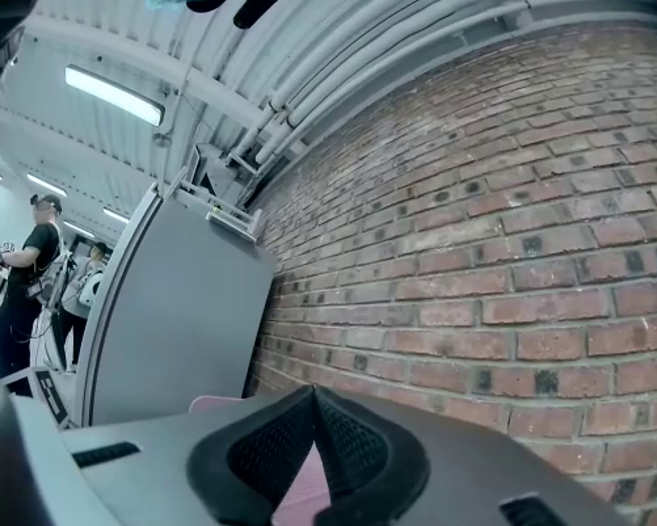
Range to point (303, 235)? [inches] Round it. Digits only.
35
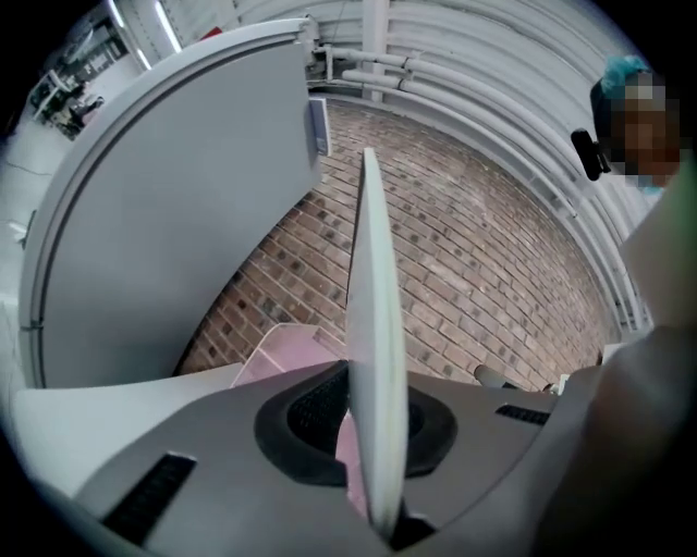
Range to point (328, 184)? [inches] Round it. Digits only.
27
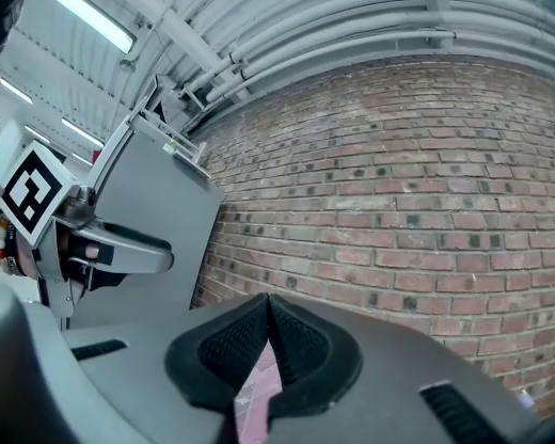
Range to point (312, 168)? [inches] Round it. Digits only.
26
